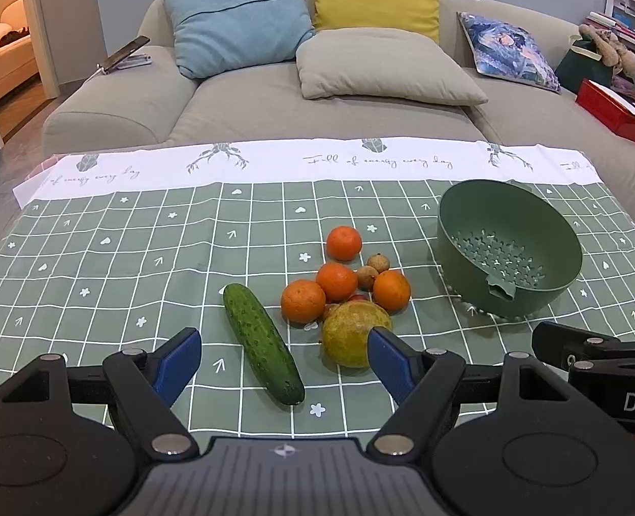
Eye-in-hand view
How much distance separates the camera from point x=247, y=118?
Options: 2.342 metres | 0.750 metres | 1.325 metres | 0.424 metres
0.750 metres

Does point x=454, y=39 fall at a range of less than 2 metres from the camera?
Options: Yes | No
Yes

